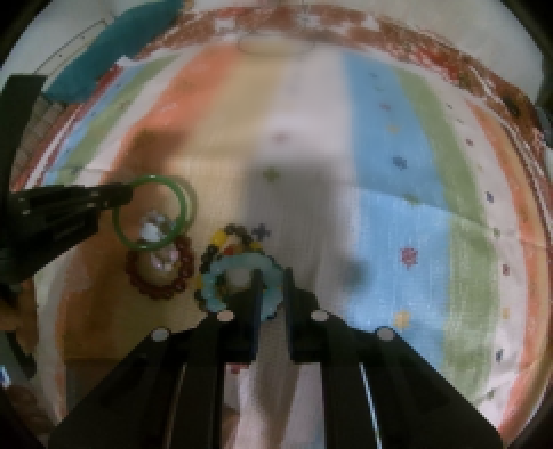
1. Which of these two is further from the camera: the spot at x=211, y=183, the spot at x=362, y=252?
The spot at x=211, y=183.
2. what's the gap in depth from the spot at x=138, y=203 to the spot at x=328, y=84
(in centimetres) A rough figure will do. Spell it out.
Eight centimetres.
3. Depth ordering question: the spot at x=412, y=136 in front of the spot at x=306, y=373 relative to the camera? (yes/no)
No.
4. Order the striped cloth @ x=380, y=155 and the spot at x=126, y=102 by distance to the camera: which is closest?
The striped cloth @ x=380, y=155.
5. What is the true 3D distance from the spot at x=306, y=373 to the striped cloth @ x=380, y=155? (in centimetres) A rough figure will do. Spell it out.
Twenty-four centimetres.
